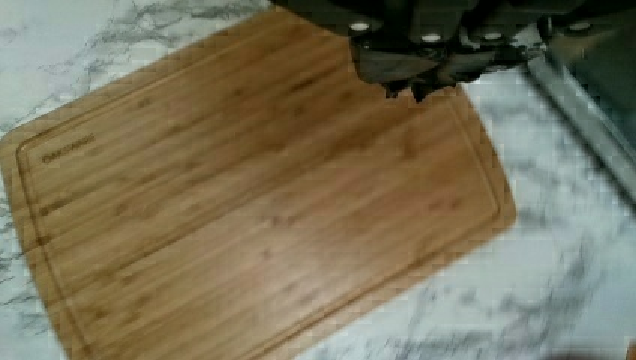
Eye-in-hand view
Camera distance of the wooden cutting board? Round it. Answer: I'd estimate 17 inches.
